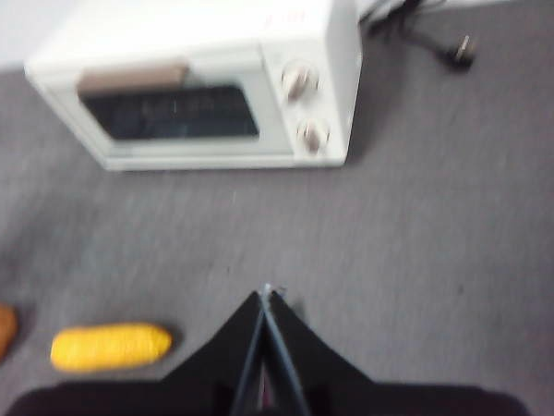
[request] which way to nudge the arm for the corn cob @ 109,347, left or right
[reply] left
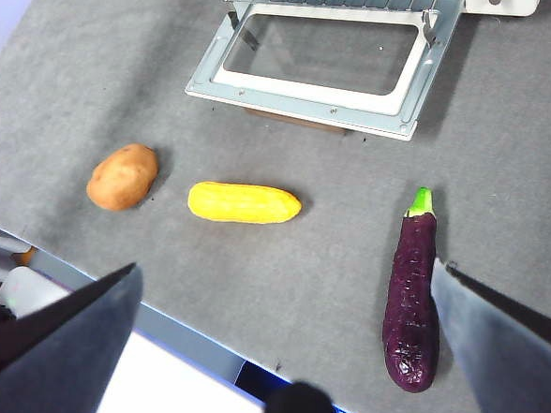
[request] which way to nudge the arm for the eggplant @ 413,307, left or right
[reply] right
